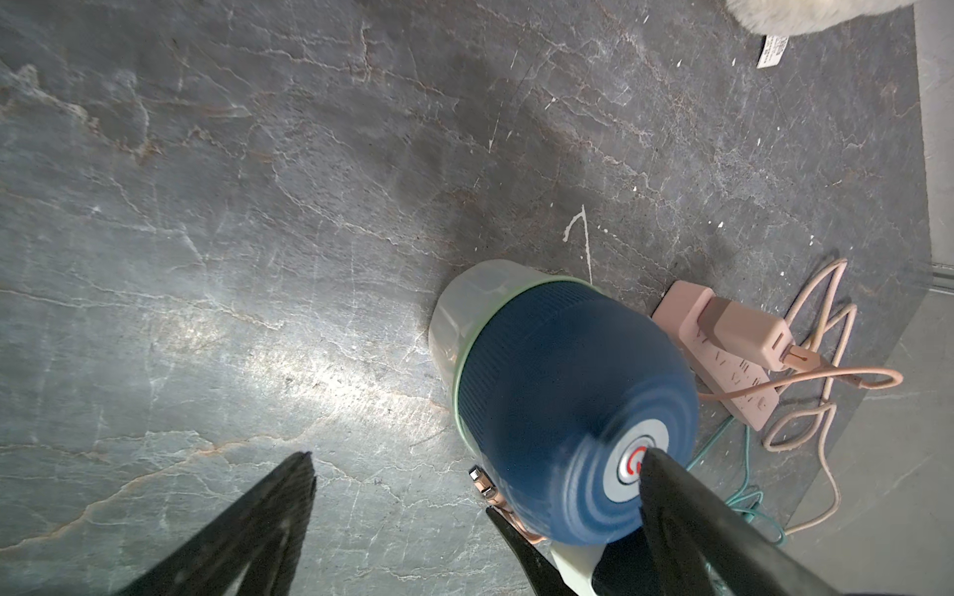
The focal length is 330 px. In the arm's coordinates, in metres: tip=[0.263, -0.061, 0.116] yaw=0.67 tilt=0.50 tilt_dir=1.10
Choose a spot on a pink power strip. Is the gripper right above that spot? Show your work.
Pink power strip: pixel (727, 373)
Going straight down, the gripper lands at: (392, 334)
Error right in the image ~ 0.283 m
Error up in the image ~ -0.079 m
Image right, in the arm's axes = (cos(yaw), sin(yaw)) = (cos(0.67), sin(0.67)) = (0.784, 0.621)
Image up, in the arm's axes = (-sin(yaw), cos(yaw)) = (-0.621, 0.784)
Move = error right * image right + error up * image up = 0.283 * (0.784, 0.621) + (-0.079) * (-0.621, 0.784) = (0.271, 0.114) m
Goal = tip + move = (0.263, -0.061) + (0.271, 0.114) = (0.534, 0.053) m
Distance to move = sqrt(0.271**2 + 0.114**2) = 0.294 m
Lined up (within 0.02 m)? 0.294 >= 0.02, so no
